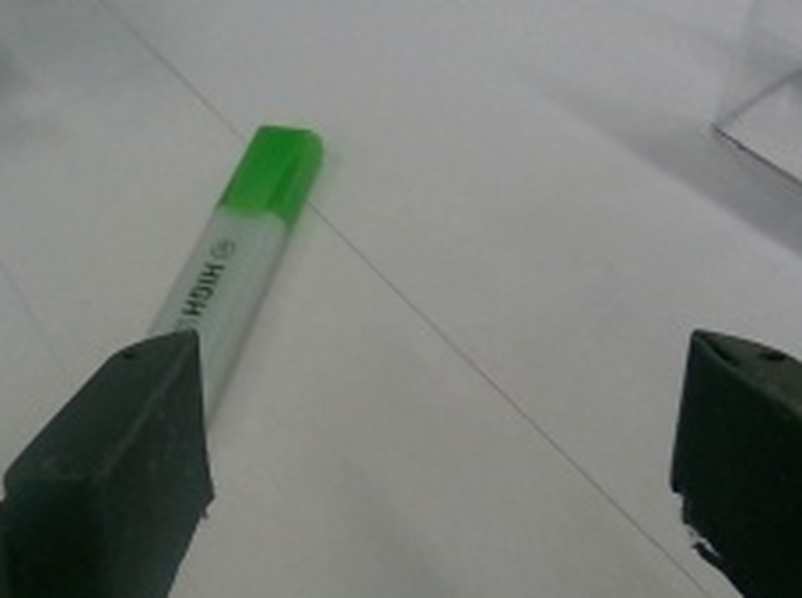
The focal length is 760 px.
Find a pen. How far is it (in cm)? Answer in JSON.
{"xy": [236, 260], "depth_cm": 22.1}
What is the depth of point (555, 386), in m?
0.204
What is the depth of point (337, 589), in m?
0.179
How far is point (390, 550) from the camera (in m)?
0.183
